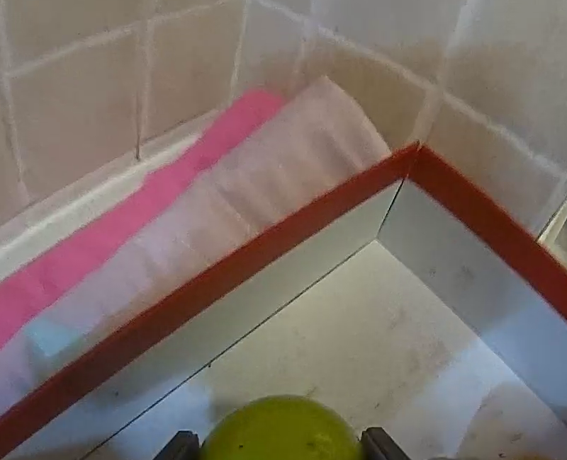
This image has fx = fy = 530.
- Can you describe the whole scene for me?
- A white tray or box with a red rim sits in a tiled corner, with pink and pale cloth-like rolls lying behind it. At the bottom edge, a rounded yellow-green object is visible between the dark tips of your gripper. The inside of the tray has some smudges and dark specks.
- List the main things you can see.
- Green rounded object, white tray, cloths, tiles
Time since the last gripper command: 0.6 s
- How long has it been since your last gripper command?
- 0.6 s
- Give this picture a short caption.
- Gripper over a red-rimmed tray
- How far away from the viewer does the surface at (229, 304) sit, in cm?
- Around 19.0 centimetres
